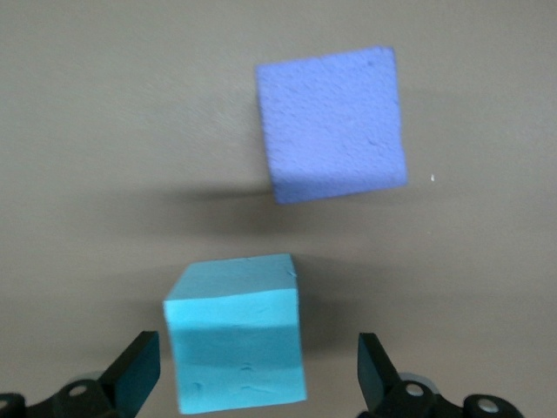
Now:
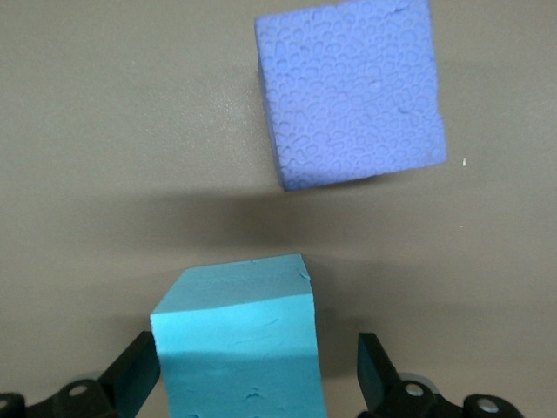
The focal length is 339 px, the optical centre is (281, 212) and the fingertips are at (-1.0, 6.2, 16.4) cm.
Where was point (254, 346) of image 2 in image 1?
[248, 329]
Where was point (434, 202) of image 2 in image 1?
[406, 212]
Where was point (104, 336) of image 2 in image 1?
[119, 319]
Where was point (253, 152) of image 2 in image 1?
[251, 165]
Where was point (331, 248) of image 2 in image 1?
[316, 248]
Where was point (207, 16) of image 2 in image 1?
[214, 46]
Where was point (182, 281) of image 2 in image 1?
[188, 274]
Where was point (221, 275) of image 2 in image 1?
[221, 270]
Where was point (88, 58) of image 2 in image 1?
[110, 80]
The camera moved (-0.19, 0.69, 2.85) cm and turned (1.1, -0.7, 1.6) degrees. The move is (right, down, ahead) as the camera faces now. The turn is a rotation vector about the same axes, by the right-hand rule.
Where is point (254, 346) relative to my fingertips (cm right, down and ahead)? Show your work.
In image 1: (248, 329)
Lens distortion: small
Corrected for the turn = (248, 329) rotated by (-1.1, 0.7, -1.6) degrees = (255, 337)
Parallax in y = 337 − 346 = -9 px, too small to triangulate
Depth by eye ≈ 12.7 cm
Right of the camera = (x − centre x) × depth ÷ focal length = (254 − 281) × 12.7 ÷ 339 = -1.0 cm
Down from the camera = (y − centre y) × depth ÷ focal length = (346 − 212) × 12.7 ÷ 339 = 5.0 cm
Offset = (right, down, depth) − fingertips = (-1.0, 5.0, 12.7) − (-1.0, 6.2, 16.4) = (0.0, -1.2, -3.7) cm
Between the fingers? maybe
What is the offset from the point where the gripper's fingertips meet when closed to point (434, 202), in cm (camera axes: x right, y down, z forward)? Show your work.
In image 1: (406, 212)
Lens distortion: small
Corrected for the turn = (406, 212) rotated by (-1.1, 0.7, -1.6) degrees = (411, 215)
Parallax in x = 411 − 434 = -23 px
Pixels from centre = 411 − 281 = 130 px
Depth = (focal length × move right − pixels from centre × move ahead) ÷ parallax = (339 × (-0.19) − 130 × 2.85) ÷ (-23) = (-64.41 − 370.5) ÷ (-23) = -434.91 ÷ (-23) = 18.9 cm
Right of the camera = (x − centre x) × depth ÷ focal length = (434 − 281) × 18.9 ÷ 339 = 8.5 cm
Down from the camera = (y − centre y) × depth ÷ focal length = (202 − 212) × 18.9 ÷ 339 = -0.6 cm
Offset = (right, down, depth) − fingertips = (8.5, -0.6, 18.9) − (-1.0, 6.2, 16.4) = (9.5, -6.8, 2.5) cm
Between the fingers? no
